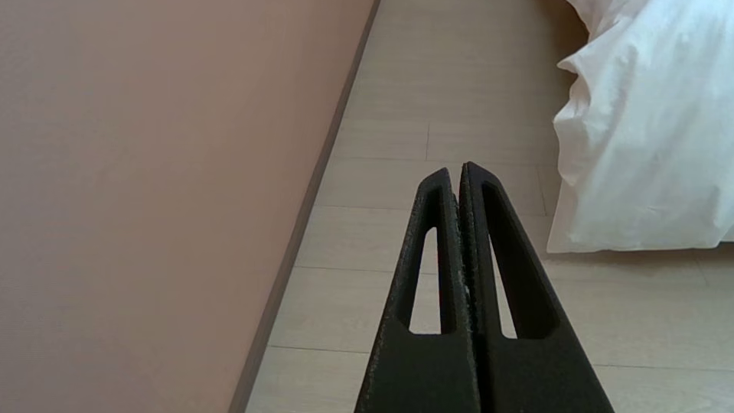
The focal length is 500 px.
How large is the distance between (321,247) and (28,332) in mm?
723

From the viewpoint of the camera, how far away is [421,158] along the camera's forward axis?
1.31 meters

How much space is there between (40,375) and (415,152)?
104.3 centimetres

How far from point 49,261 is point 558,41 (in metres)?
1.84

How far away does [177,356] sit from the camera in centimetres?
60.1

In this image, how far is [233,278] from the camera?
0.76m

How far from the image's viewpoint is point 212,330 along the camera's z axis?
0.69m

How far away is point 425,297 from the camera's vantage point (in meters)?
0.94

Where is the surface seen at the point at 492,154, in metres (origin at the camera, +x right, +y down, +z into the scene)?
(0.333, -0.137, 1.305)

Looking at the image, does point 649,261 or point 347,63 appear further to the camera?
point 347,63

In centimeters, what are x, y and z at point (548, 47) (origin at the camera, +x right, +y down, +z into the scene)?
(66.5, -58.2, 178.4)

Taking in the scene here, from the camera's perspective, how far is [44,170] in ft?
1.27

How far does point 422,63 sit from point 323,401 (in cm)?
125.1

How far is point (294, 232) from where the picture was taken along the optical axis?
41.78 inches

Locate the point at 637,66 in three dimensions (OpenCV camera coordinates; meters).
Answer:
(0.410, -0.213, 0.724)

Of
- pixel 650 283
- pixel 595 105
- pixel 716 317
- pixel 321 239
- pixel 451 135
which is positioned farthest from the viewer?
pixel 451 135

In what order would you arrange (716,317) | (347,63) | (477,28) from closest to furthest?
1. (716,317)
2. (347,63)
3. (477,28)

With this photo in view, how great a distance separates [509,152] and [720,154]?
1.954 feet

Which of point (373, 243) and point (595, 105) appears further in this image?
point (373, 243)

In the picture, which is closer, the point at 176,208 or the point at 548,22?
the point at 176,208

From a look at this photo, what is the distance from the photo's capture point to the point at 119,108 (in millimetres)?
474

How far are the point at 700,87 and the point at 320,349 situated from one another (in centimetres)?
75.0

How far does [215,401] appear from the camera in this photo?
709 mm
